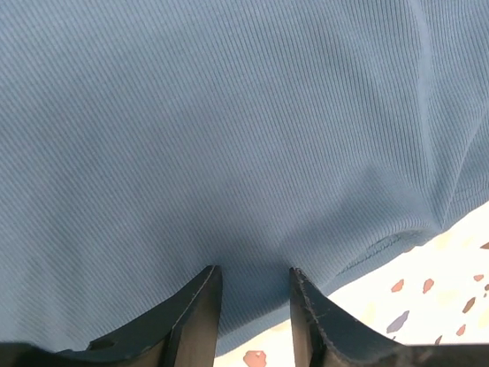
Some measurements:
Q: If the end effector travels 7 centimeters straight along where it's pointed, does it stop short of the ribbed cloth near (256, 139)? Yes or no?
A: no
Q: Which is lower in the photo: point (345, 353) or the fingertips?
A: point (345, 353)
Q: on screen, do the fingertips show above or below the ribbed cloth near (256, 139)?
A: below
